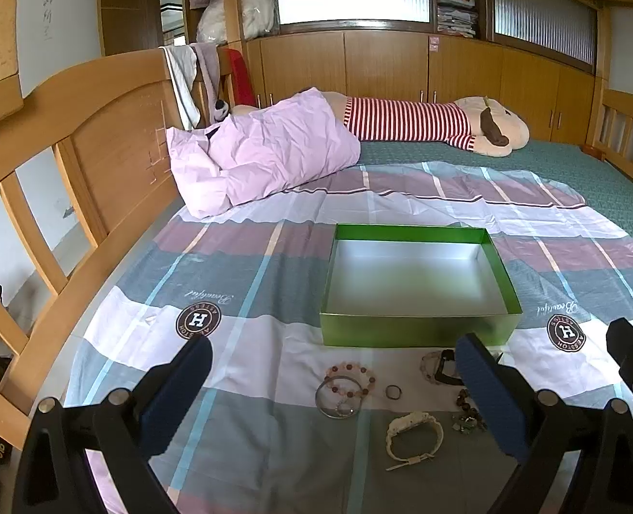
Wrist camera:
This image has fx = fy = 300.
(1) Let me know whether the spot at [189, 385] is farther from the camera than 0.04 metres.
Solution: yep
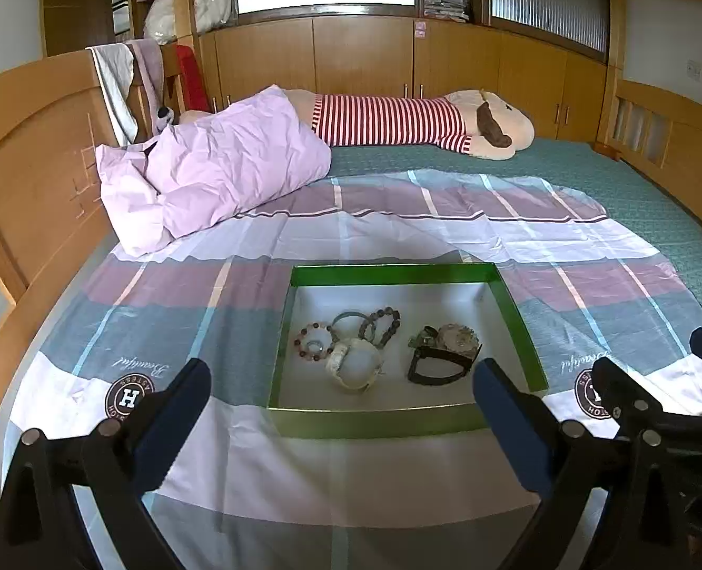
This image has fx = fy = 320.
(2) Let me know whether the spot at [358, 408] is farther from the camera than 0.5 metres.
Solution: nope
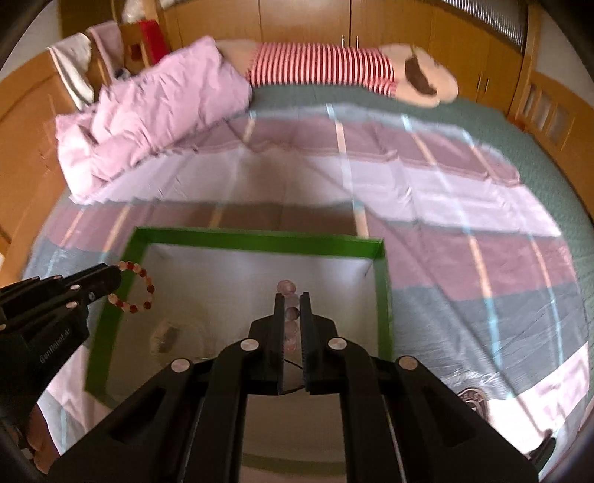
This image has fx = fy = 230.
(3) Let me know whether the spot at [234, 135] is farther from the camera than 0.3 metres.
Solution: yep
